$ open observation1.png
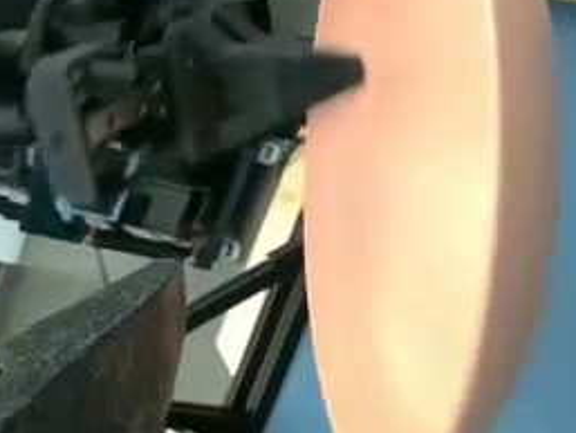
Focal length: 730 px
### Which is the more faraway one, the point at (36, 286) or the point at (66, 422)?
the point at (36, 286)

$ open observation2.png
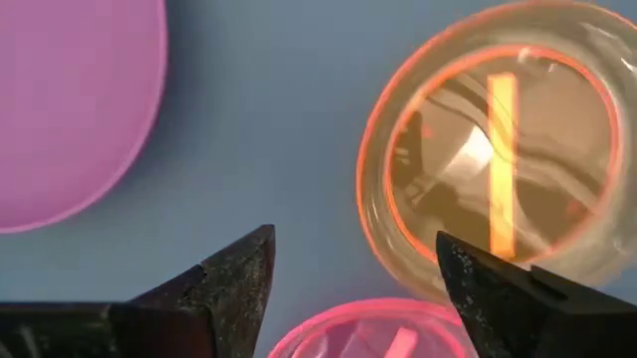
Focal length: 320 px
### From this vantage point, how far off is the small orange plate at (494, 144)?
~16.0 centimeters

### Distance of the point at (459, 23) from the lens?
~14.7 centimeters

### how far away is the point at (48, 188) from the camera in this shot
~15.6 centimeters

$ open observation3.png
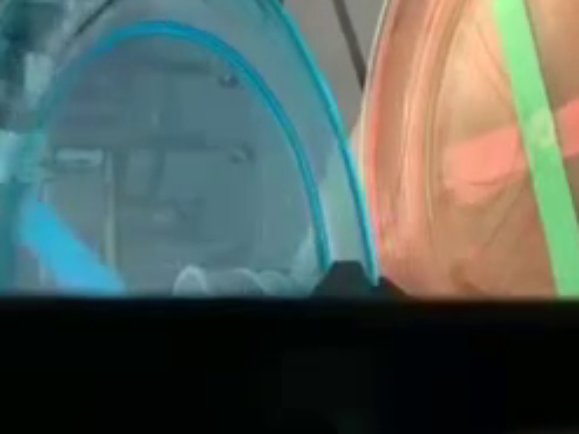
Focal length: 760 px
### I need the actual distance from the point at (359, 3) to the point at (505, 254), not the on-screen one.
~236.1 centimeters

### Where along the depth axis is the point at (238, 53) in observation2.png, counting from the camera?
~15.1 centimeters

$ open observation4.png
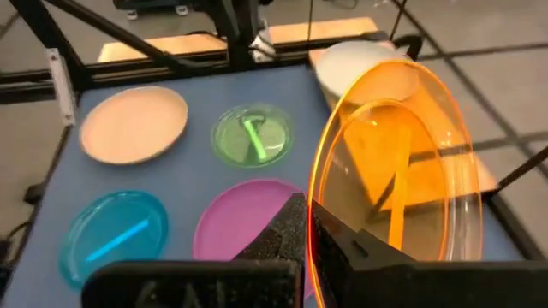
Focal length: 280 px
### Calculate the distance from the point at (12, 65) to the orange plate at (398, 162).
~287.2 centimeters

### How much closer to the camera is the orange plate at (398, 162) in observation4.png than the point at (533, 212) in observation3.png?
5.4 centimeters

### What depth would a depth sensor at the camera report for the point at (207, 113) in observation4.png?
~57.1 centimeters

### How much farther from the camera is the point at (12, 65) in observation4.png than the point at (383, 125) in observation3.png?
179.5 centimeters

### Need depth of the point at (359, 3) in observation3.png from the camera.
~245.1 centimeters

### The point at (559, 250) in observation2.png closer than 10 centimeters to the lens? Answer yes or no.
no

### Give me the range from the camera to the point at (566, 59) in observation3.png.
~18.6 centimeters

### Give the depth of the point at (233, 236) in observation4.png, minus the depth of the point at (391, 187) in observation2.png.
24.5 centimeters

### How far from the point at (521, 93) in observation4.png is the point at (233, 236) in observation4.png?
~220.9 centimeters

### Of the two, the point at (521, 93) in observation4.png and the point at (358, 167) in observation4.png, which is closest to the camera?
the point at (358, 167) in observation4.png

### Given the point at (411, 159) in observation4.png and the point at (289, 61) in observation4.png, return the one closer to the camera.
the point at (411, 159) in observation4.png

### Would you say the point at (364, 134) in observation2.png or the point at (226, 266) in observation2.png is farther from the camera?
the point at (364, 134) in observation2.png

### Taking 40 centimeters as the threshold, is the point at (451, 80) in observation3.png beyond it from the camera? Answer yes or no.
no

